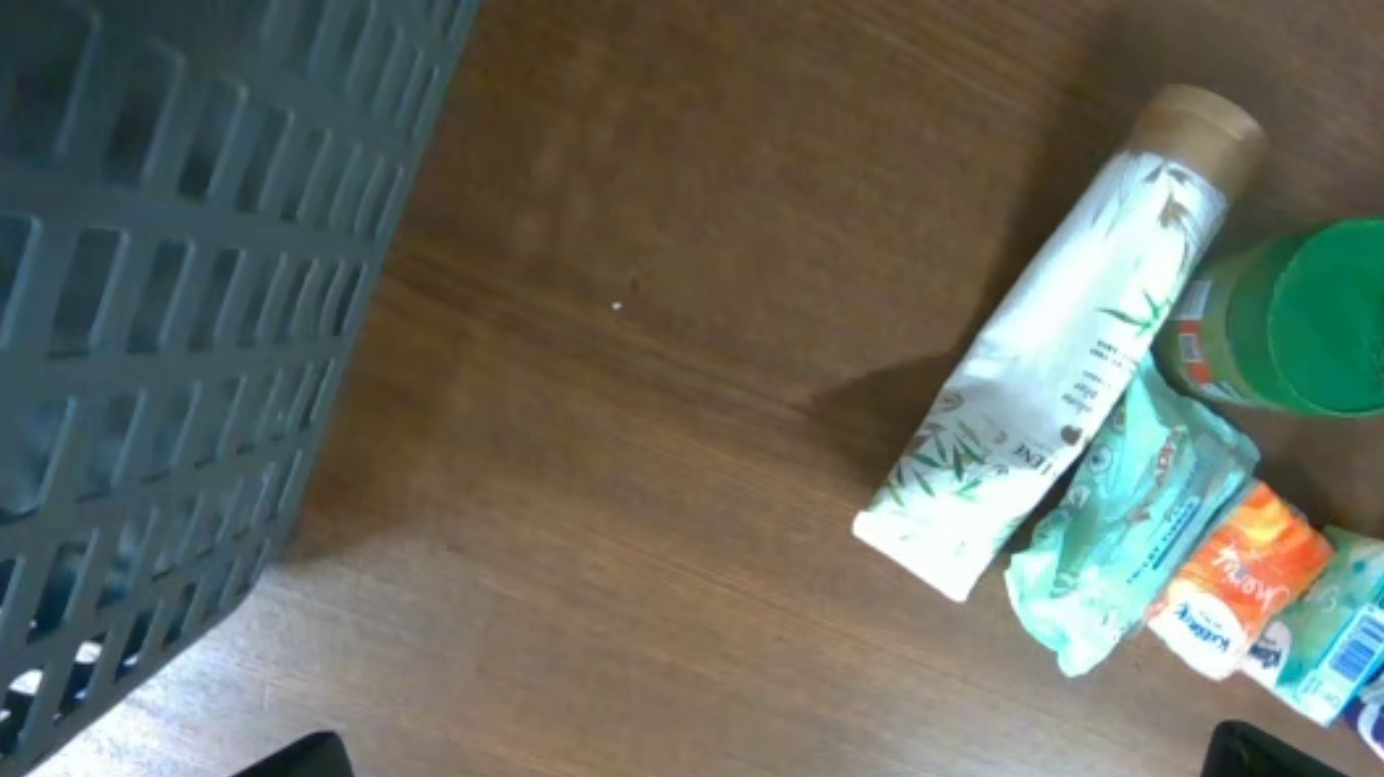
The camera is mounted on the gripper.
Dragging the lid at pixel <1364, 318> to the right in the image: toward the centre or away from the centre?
away from the centre

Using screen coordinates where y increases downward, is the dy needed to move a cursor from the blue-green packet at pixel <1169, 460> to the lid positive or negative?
negative

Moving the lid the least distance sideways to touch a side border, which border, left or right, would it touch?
right

